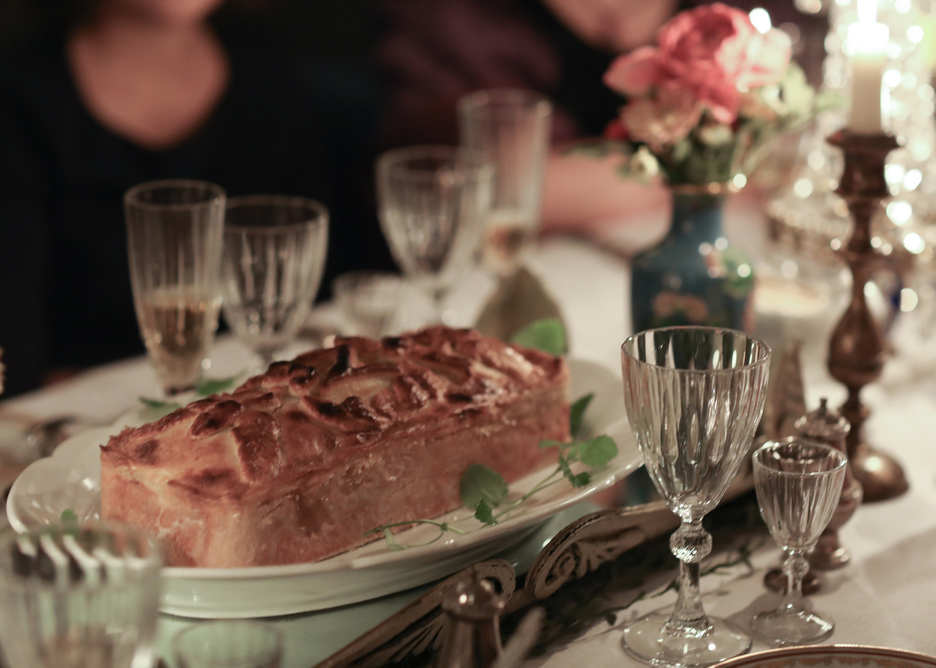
Q1. Please tell me how long the small stemmed cordial glass at column 796, row 527 is.
A1. 11.3cm

Q2. Does the baked pâté en croûte loaf at column 333, row 446 fit in 7cm of space side to side?
A2. No

Q3. In this image, is the champagne flute at column 176, row 274 narrower than 10cm?
A3. Yes

Q4. At what distance from the camera does the baked pâté en croûte loaf at column 333, row 446 appear?
A4. 86.2cm

Q5. The champagne flute at column 176, row 274 or the small stemmed cordial glass at column 796, row 527, farther from camera?
A5. The champagne flute

